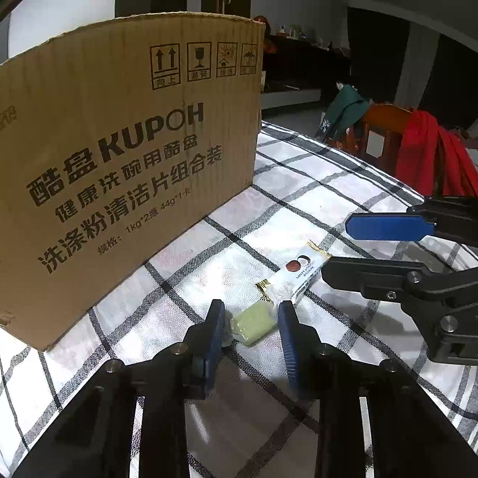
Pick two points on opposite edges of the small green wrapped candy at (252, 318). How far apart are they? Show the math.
True size: about 1.9 cm
Edge pixels: (246, 308), (264, 337)
Size in pixels = sqrt((264 - 246)^2 + (337 - 308)^2) = 34 px
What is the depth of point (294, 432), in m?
0.09
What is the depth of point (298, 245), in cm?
16.7
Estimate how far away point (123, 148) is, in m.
0.09
